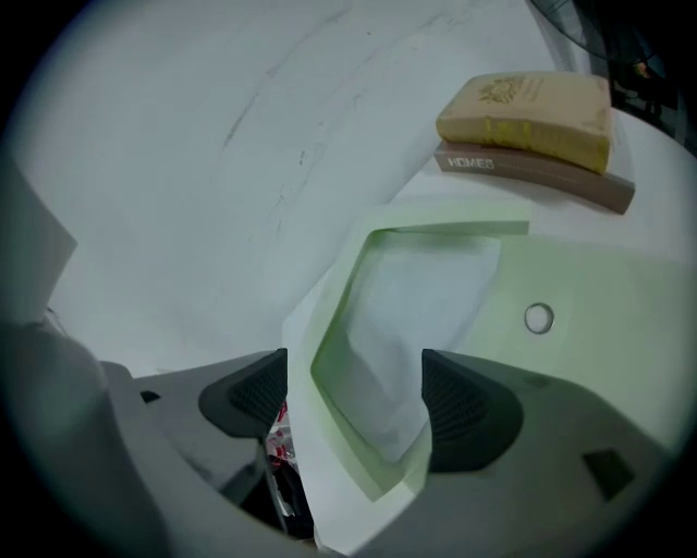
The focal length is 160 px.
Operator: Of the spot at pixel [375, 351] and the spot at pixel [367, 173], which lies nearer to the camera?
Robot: It looks like the spot at pixel [375, 351] is nearer.
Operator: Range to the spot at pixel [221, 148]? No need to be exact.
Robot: I'd estimate 20 cm.
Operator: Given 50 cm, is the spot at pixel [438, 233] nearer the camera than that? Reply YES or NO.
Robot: YES
